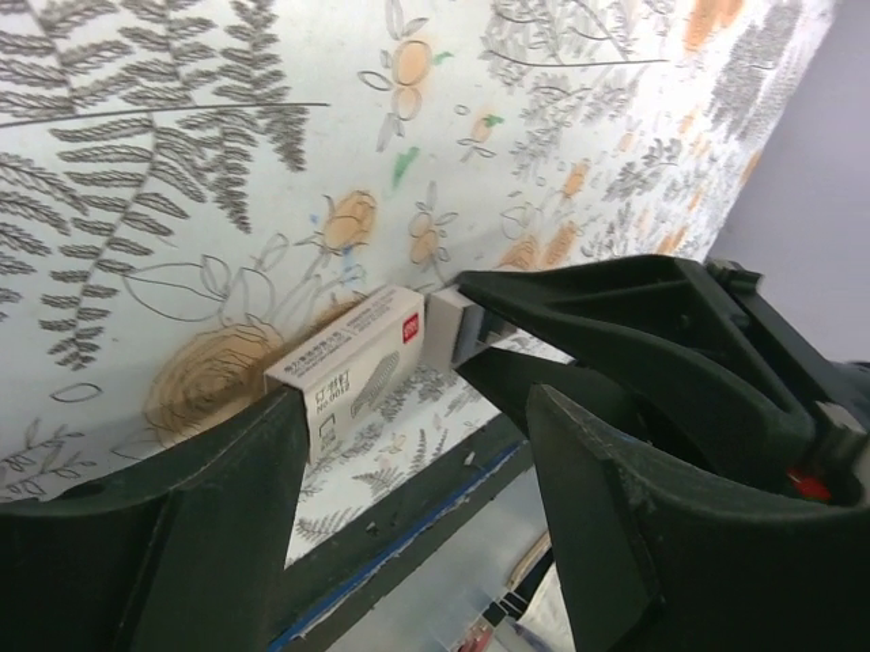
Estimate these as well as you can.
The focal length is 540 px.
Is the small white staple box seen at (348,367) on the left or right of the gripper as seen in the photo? left
